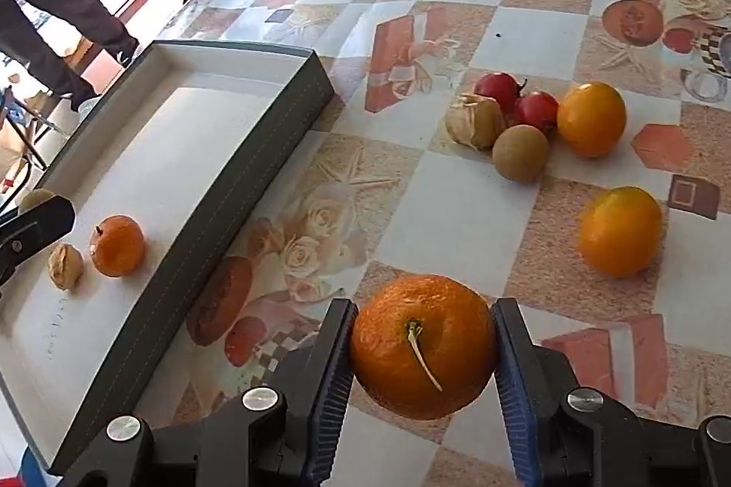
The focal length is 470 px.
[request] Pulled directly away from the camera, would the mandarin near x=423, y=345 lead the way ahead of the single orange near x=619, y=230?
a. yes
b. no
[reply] b
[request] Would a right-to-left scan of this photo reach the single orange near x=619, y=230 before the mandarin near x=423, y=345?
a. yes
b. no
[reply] a
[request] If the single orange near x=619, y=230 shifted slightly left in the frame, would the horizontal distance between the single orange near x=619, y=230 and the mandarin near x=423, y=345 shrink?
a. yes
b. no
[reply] a
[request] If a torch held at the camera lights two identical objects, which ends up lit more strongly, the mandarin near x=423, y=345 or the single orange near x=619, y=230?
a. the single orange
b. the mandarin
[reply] b
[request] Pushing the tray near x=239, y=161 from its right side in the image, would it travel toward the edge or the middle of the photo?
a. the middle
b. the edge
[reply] b
